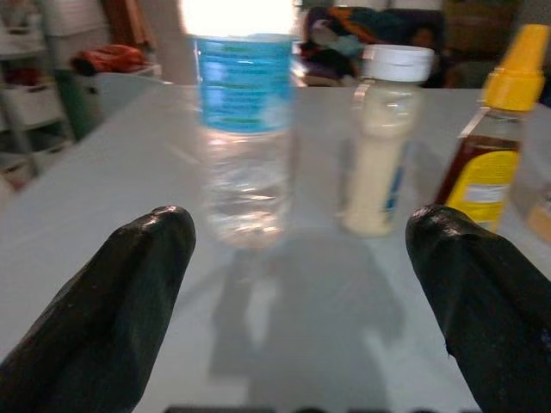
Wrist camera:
<question>What's the minimum gripper opening that fits around the white cap at x=387, y=62?</question>
<answer>approx. 21 mm</answer>
<question>Can u tell how long the white cap at x=387, y=62 is</question>
<answer>approx. 43 mm</answer>
